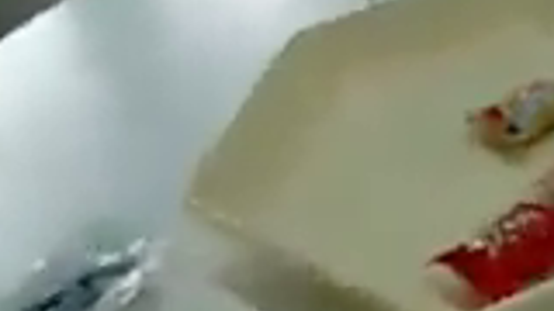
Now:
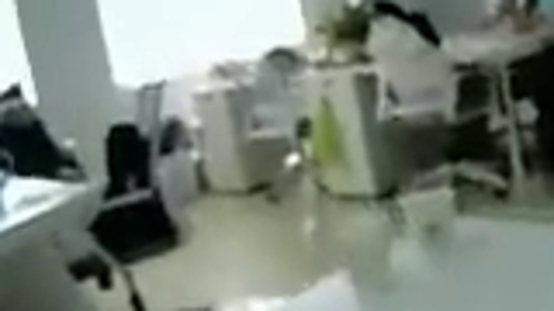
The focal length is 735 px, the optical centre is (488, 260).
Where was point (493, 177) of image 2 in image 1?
out of view
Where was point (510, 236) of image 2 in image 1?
out of view
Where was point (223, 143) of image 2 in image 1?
out of view
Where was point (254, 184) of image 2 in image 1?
out of view
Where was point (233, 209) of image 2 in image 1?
out of view
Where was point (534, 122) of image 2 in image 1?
out of view
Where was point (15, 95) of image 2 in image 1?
out of view
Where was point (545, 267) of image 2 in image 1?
out of view
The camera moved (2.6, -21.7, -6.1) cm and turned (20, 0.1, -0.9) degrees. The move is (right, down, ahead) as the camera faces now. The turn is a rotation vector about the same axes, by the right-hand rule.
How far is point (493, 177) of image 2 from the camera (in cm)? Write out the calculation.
Match in image 1: out of view, so can't triangulate
Depth by eye: about 386.4 cm
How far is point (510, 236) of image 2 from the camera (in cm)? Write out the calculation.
Match in image 1: out of view, so can't triangulate
Depth by eye: about 104.1 cm
